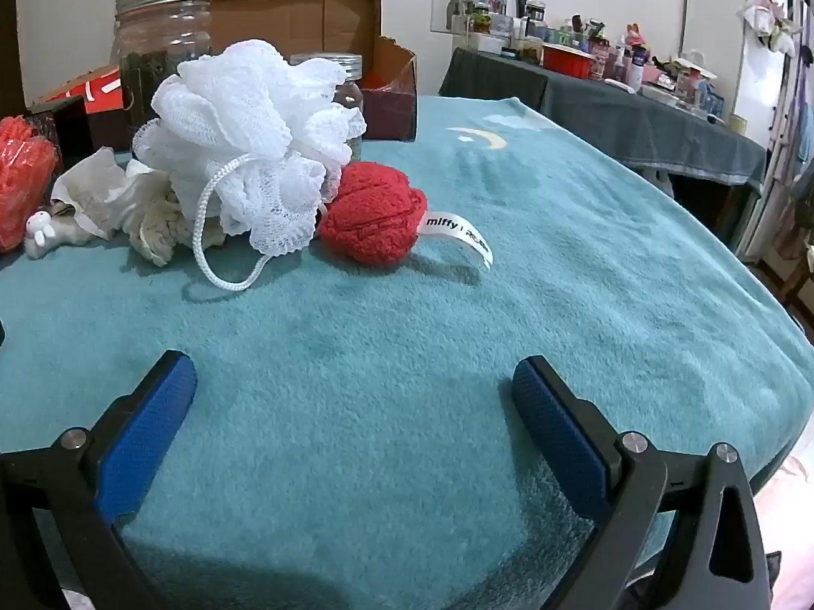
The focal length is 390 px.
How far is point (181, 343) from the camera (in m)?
0.118
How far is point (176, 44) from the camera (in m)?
0.167
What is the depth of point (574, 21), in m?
1.099
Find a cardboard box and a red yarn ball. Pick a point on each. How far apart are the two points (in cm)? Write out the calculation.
Cardboard box: at (294, 21), depth: about 45.8 cm
Red yarn ball: at (371, 224), depth: about 14.8 cm
Offset in the image plane: about 31.3 cm
Depth offset = 45.8 - 14.8 = 31.0 cm
Distance = sqrt(offset in the image plane^2 + depth offset^2) = sqrt(31.3^2 + 31.0^2) = 44.1 cm
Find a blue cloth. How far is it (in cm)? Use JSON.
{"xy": [353, 479], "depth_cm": 8.3}
